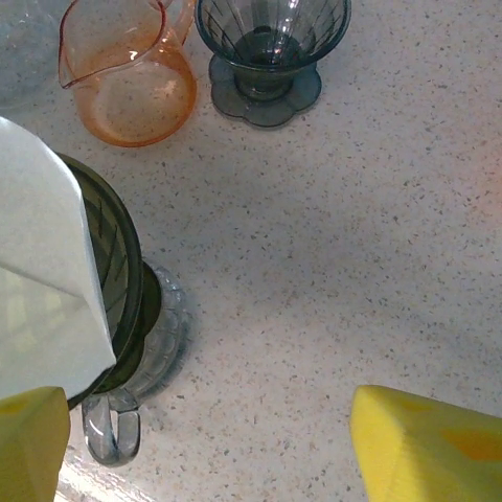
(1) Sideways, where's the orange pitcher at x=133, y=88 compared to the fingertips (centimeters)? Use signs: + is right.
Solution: -6.5
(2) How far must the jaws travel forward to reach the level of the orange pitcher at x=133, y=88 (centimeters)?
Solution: 32.5
